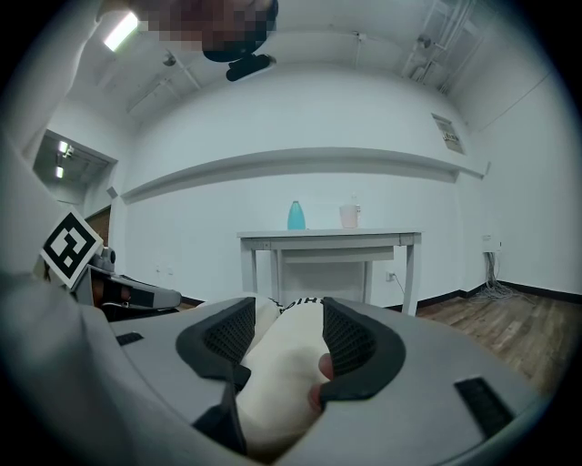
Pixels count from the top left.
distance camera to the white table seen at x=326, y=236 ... 50.8 centimeters
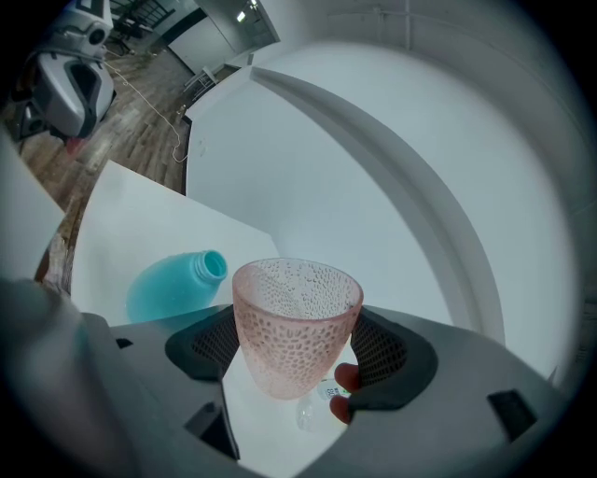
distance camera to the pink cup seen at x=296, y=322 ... 5.2 centimeters
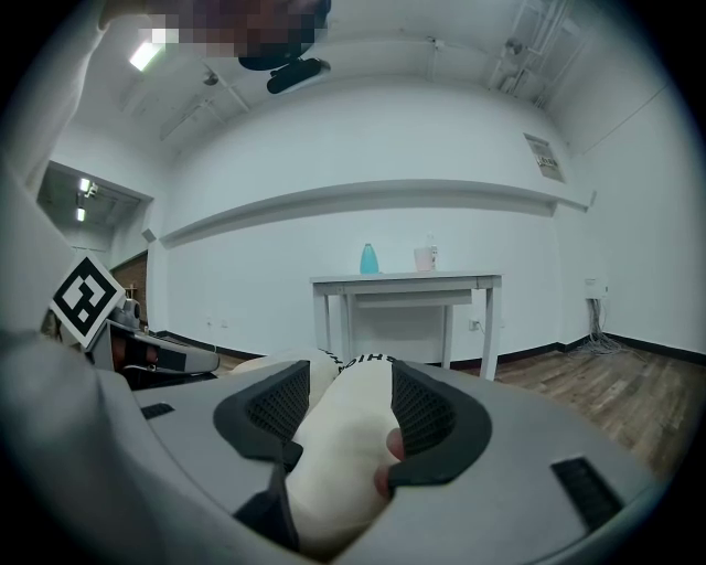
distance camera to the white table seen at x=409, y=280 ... 60.9 centimeters
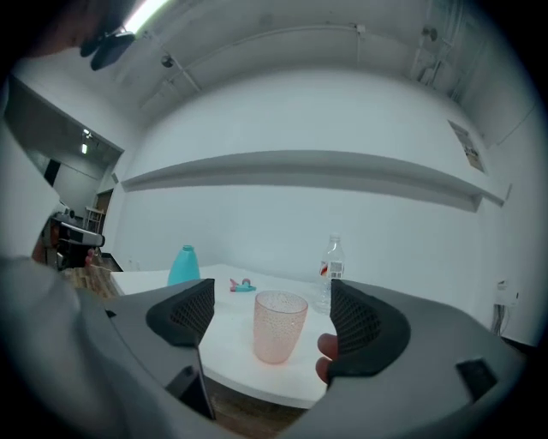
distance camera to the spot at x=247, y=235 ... 80.6 centimeters
